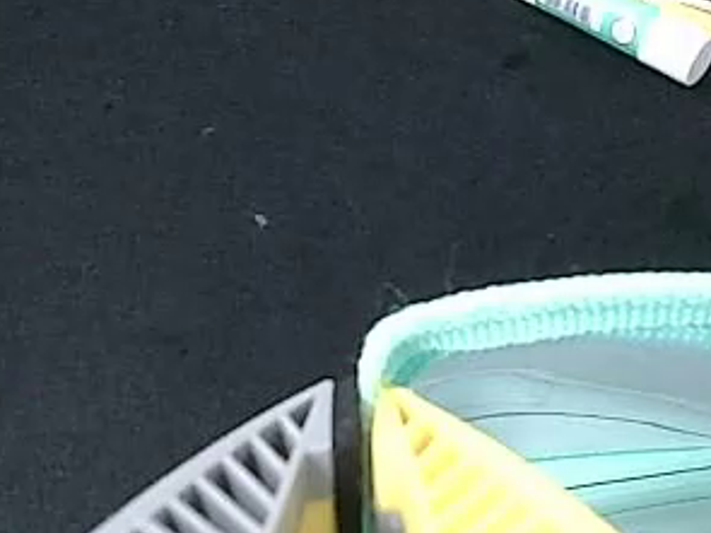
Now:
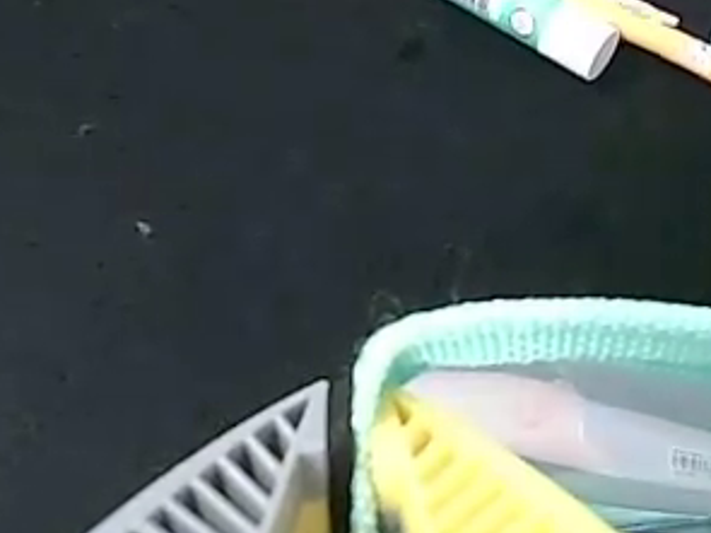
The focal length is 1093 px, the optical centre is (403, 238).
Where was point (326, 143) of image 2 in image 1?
[433, 142]
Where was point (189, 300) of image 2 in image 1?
[301, 283]
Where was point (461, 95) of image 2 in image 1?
[562, 97]
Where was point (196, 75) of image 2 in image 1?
[312, 82]
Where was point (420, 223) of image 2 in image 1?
[522, 214]
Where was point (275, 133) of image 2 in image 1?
[385, 133]
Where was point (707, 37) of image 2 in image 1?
out of view
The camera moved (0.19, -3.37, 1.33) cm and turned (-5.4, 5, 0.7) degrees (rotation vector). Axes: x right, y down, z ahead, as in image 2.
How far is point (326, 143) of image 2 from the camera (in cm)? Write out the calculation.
In image 1: (433, 142)
Lens distortion: small
Without the rotation = (433, 142) rotated by (5.4, -5, -0.7) degrees = (335, 37)
Shift in y = 37 - 143 = -106 px
Pixels from centre = 37 - 238 = -201 px
Depth = (focal length * move down - pixels from centre * move ahead) / shift = (1093 * (-3.37) - (-201) * 1.33) / (-106) = (-3683.41 - (-267.33)) / (-106) = -3416.08 / (-106) = 32.2 cm
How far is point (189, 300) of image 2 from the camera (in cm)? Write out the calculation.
In image 1: (301, 283)
Lens distortion: small
Without the rotation = (301, 283) rotated by (5.4, -5, -0.7) degrees = (204, 182)
Shift in y = 182 - 300 = -118 px
Pixels from centre = 182 - 238 = -56 px
Depth = (focal length * move down - pixels from centre * move ahead) / shift = (1093 * (-3.37) - (-56) * 1.33) / (-118) = (-3683.41 - (-74.48)) / (-118) = -3608.93 / (-118) = 30.6 cm
